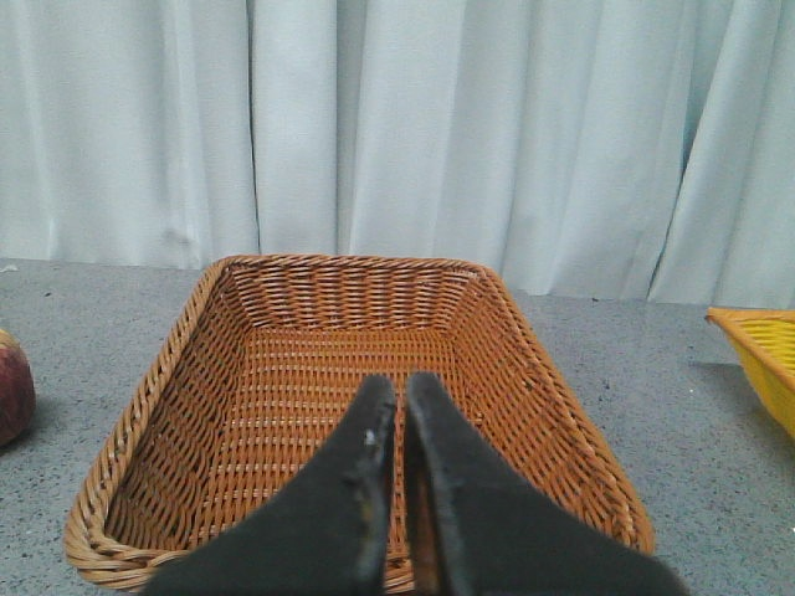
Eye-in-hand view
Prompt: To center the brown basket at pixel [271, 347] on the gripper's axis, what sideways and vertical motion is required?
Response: left 96 millimeters, then down 154 millimeters

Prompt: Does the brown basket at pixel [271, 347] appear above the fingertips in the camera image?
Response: yes

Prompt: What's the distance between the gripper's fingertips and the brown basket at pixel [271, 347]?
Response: 386 millimeters

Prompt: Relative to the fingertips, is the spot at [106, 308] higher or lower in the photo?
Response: higher

